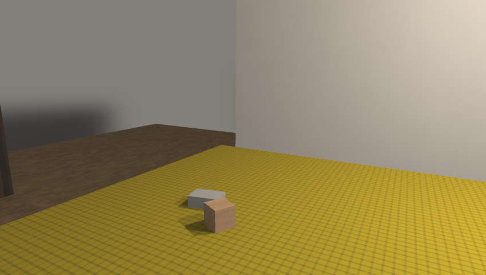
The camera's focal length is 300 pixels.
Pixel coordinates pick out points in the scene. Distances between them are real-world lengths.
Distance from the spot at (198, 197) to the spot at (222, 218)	88 mm
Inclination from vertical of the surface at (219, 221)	0 deg
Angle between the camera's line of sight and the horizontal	12 deg
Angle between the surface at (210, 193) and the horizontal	0 deg
